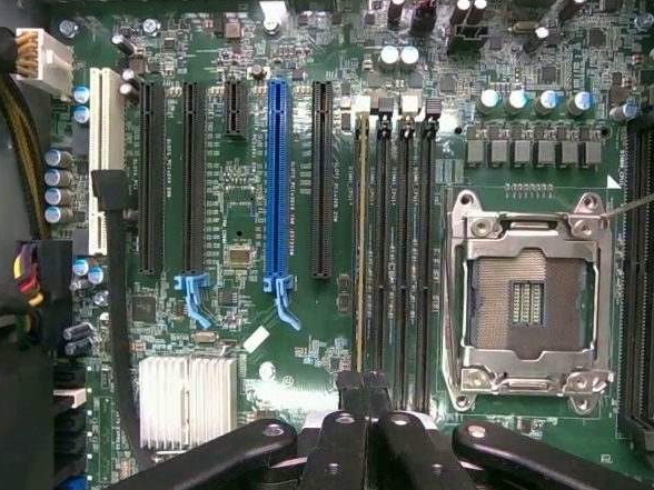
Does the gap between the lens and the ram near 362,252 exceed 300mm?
no

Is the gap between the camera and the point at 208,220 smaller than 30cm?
yes

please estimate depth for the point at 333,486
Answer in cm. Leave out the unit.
7.8

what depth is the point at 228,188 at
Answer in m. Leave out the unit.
0.211

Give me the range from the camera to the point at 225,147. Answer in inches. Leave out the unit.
8.3

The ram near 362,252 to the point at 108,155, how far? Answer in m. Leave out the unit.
0.124

